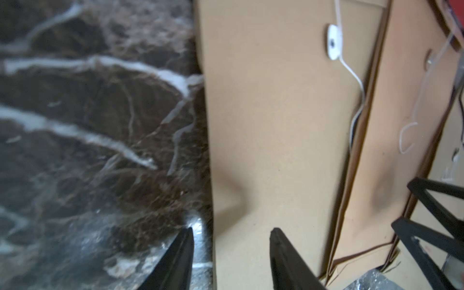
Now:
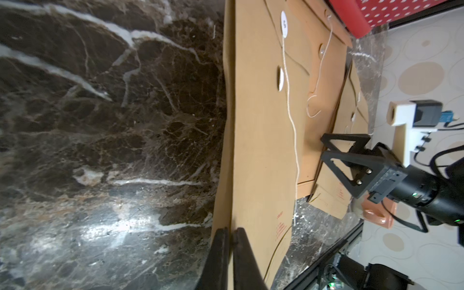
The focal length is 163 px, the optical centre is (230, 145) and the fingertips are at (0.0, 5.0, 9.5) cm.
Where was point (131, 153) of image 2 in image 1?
[174, 232]
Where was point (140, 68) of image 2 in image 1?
[194, 124]
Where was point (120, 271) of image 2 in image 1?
out of view
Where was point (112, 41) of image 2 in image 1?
[163, 93]
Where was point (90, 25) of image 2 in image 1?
[139, 75]
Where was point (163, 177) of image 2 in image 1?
[209, 258]
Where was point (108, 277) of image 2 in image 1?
out of view
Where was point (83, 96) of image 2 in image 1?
[123, 167]
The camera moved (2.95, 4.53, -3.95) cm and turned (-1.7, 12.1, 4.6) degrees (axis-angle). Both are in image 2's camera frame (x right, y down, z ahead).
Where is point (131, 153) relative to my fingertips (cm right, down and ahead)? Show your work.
Match in image 1: (174, 232)
Lens distortion: small
With the camera's turn undone = (174, 232) rotated by (1.7, -12.1, -4.6) degrees = (141, 240)
Shift in y = 240 - 153 = 87 px
Pixels from centre = 240 - 145 = 95 px
Depth = (focal length × move down - pixels from centre × move ahead) / shift = (163 × 4.53 - 95 × (-3.95)) / 87 = (738.39 - (-375.25)) / 87 = 1113.64 / 87 = 12.8 cm
Right of the camera = (x - centre x) × depth / focal length = (131 - 230) × 12.8 / 163 = -7.8 cm
Down from the camera = (y - centre y) × depth / focal length = (153 - 145) × 12.8 / 163 = 0.6 cm
Offset = (right, down, depth) - fingertips = (-7.8, 0.6, 12.8) - (0.0, 5.0, 9.5) = (-7.8, -4.4, 3.3) cm
Would the fingertips close on that exact spot? no
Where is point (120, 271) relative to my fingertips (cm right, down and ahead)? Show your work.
Match in image 1: out of view, so can't triangulate
Estimated depth ≈ 13.8 cm
Right of the camera ≈ -9.3 cm
Down from the camera ≈ 10.1 cm
Offset = (right, down, depth) - fingertips = (-9.3, 10.1, 13.8) - (0.0, 5.0, 9.5) = (-9.3, 5.1, 4.3) cm
Would the fingertips close on that exact spot? no
